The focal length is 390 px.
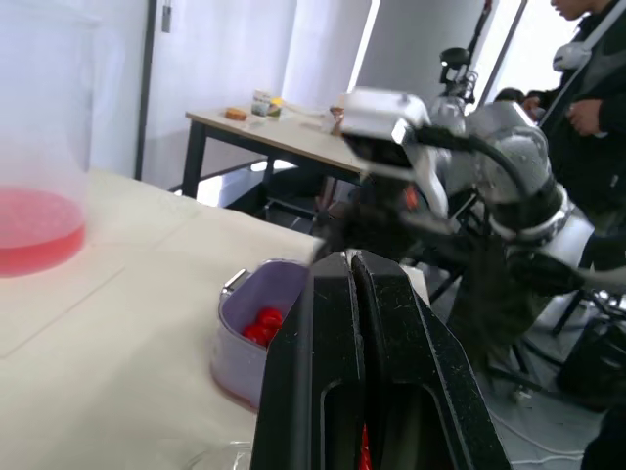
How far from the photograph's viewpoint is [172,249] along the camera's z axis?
522 millimetres

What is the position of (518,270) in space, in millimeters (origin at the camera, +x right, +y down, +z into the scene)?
(180, 31, 336)

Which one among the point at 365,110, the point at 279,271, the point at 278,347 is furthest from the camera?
the point at 279,271

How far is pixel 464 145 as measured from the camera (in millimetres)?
226

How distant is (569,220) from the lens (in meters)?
0.318

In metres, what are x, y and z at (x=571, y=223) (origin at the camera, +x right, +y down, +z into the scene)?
(0.215, -0.009, 0.318)

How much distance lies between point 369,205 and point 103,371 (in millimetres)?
264

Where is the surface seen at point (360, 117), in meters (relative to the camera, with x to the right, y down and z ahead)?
(0.025, -0.062, 0.206)

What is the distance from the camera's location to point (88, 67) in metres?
0.401

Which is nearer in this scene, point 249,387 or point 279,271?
point 249,387

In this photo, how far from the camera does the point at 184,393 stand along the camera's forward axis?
32.1cm

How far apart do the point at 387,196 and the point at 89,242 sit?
0.422 metres

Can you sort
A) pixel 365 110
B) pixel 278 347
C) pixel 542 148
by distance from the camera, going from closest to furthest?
pixel 278 347 → pixel 365 110 → pixel 542 148

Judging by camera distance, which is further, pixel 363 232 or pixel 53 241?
pixel 53 241

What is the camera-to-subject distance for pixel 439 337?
0.064m

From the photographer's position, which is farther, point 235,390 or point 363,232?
point 235,390

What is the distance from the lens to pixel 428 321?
6.6 cm

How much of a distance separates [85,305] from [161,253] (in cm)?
13.1

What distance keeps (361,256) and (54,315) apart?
390 millimetres

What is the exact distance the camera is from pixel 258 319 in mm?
383

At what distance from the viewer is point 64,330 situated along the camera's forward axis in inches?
13.88

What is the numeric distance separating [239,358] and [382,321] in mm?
262

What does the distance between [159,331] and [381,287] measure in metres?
0.357
